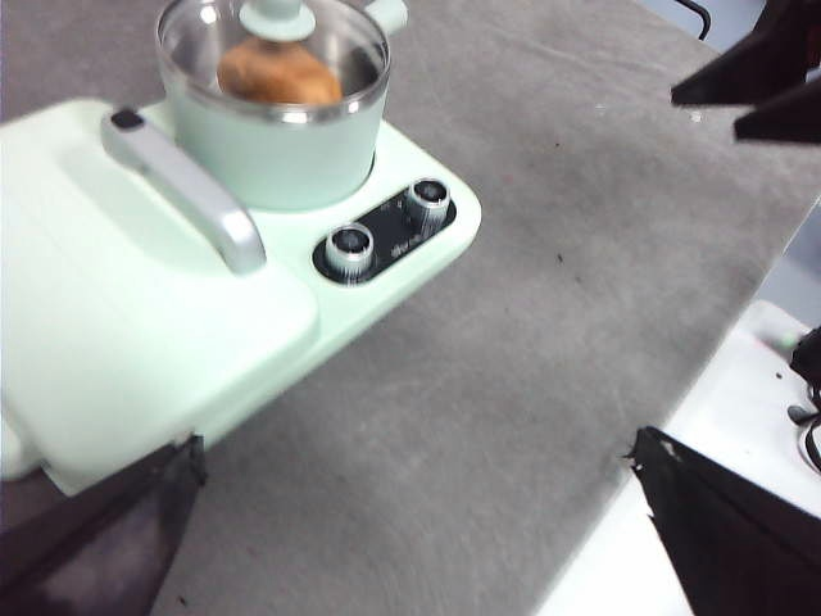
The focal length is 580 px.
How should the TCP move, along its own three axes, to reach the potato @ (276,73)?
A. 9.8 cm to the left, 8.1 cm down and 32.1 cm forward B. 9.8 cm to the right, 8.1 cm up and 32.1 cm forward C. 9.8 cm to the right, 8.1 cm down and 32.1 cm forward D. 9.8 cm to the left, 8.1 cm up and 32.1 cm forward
D. 9.8 cm to the left, 8.1 cm up and 32.1 cm forward

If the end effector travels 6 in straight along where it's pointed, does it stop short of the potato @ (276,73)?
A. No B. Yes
B. Yes

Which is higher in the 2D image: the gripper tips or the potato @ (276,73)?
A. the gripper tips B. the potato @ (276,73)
B. the potato @ (276,73)

